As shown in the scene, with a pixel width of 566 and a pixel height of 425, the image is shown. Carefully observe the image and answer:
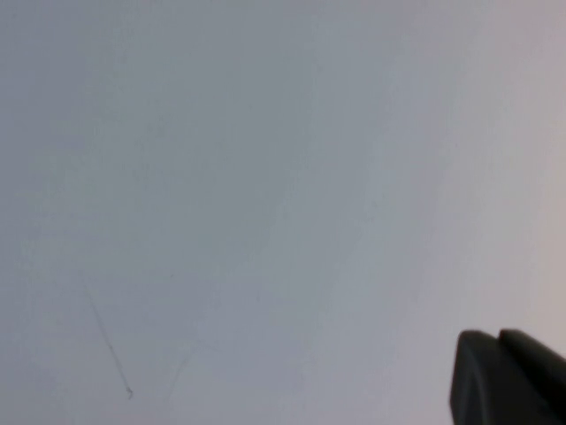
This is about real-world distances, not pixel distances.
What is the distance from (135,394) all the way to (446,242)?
367 millimetres

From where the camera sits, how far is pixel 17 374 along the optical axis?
554 mm

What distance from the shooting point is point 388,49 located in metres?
0.555

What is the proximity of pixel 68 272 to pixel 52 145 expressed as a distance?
0.129 metres

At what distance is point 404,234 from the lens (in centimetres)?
58.1

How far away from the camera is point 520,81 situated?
1.870 ft

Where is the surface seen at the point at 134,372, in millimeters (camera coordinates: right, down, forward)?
(-153, 155, 566)

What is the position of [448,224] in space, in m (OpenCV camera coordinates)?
(0.181, 0.000, 0.581)

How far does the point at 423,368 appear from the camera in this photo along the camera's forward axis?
1.945 feet

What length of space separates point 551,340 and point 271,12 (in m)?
0.461

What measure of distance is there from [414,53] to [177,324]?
37.5cm

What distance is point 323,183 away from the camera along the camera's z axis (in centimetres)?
56.9

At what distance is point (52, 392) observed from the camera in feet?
1.828

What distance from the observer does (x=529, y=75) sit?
570 millimetres

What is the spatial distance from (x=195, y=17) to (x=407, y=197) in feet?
0.937

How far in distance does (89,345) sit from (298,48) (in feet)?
1.228

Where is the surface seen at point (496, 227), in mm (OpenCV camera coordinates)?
(233, 4, 584)

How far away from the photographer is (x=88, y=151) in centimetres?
54.4
